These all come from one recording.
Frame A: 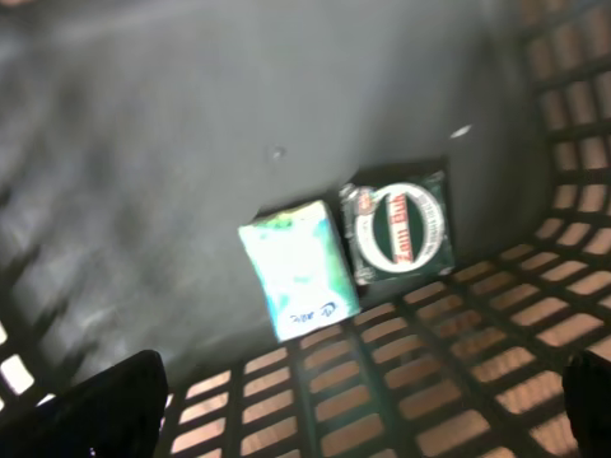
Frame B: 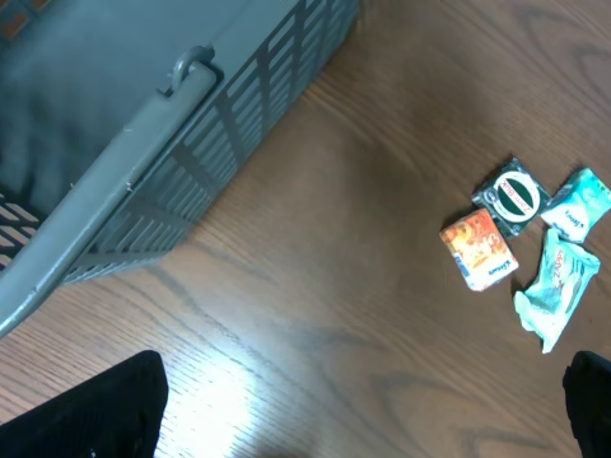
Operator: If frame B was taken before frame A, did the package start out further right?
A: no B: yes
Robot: B
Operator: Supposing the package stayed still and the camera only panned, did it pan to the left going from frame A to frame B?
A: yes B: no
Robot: A
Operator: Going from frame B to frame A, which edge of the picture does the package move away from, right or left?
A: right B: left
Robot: A
